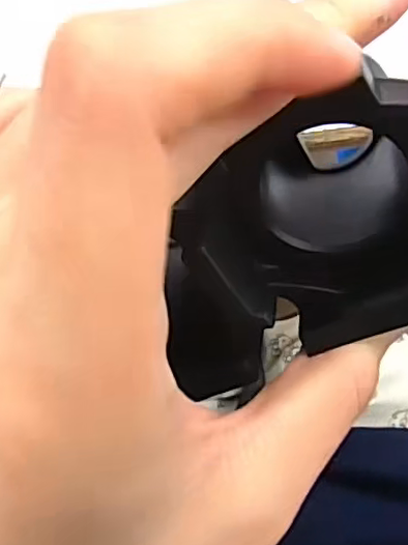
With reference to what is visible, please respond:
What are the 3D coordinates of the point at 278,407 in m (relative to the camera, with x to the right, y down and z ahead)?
(0.013, 0.022, 0.108)

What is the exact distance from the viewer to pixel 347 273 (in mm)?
121

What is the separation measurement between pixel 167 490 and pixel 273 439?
0.072 ft

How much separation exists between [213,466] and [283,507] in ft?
0.052

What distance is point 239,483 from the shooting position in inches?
4.02

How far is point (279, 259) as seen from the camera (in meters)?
0.123

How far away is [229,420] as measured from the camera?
4.05 inches

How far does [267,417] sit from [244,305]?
0.020 metres

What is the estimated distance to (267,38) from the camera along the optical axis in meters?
0.069

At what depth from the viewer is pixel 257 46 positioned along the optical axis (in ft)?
0.225

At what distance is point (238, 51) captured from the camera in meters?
0.067

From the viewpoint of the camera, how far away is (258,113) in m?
0.090

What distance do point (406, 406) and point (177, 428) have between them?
28.1cm

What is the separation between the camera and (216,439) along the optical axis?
0.100m

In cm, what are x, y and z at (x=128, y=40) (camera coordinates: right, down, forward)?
(-0.7, -2.3, 6.0)

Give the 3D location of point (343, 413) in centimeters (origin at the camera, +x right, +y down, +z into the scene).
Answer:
(2.5, 2.5, 11.2)

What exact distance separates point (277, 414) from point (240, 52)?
6.3cm
